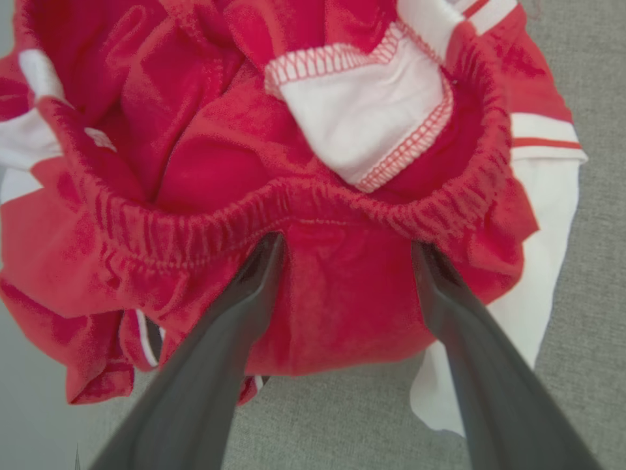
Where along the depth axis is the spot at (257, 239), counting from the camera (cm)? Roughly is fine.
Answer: 10 centimeters
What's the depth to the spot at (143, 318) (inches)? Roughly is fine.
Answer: 4 inches
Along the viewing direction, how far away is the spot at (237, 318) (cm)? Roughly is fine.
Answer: 8 centimeters
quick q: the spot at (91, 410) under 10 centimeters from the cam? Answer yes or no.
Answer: no
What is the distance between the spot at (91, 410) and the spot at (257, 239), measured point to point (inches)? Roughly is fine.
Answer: 8 inches
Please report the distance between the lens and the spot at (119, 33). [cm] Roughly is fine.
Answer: 11 centimeters
